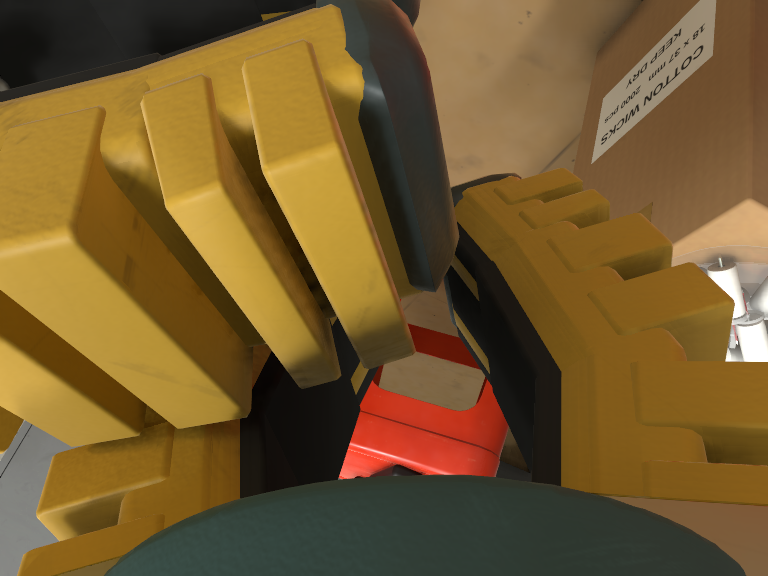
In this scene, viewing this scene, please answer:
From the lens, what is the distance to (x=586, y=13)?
0.755 m

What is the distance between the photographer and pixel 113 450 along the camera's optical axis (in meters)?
0.078

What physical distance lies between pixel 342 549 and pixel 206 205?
2.6 centimetres

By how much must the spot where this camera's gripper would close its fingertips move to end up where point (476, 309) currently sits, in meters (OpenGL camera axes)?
(0.010, -0.003, 0.012)

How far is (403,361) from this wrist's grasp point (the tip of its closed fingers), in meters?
1.660

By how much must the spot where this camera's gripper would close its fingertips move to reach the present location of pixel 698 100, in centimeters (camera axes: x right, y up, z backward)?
(24.6, 15.1, -39.0)

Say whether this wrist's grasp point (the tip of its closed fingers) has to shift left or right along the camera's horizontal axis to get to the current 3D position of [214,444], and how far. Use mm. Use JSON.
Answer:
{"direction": "left", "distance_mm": 26}

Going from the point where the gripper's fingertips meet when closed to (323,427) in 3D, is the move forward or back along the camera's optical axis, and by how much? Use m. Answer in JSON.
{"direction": "back", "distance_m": 0.018}

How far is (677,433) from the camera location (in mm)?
64

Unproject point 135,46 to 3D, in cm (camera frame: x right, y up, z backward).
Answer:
(-4.1, 4.0, -10.6)

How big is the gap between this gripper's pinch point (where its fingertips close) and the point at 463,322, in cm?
1.1

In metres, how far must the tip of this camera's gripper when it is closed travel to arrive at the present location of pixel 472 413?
0.852

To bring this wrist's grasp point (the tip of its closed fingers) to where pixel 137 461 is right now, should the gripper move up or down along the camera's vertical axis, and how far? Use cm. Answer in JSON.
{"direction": "down", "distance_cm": 2.0}

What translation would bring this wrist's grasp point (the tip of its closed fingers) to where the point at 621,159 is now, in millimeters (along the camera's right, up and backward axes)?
(216, 121, -475)

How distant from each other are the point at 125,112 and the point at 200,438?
4.1cm

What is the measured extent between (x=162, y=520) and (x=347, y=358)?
4.8cm

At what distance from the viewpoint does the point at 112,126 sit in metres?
0.053

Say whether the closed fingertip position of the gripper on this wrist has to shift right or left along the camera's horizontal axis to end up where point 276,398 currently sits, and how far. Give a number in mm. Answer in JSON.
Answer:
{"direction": "left", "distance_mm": 20}

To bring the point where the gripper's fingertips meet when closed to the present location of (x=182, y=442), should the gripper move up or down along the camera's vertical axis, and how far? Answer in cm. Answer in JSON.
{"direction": "down", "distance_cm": 1.8}

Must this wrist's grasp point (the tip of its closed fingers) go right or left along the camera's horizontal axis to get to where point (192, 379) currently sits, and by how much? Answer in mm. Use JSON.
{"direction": "left", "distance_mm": 25}
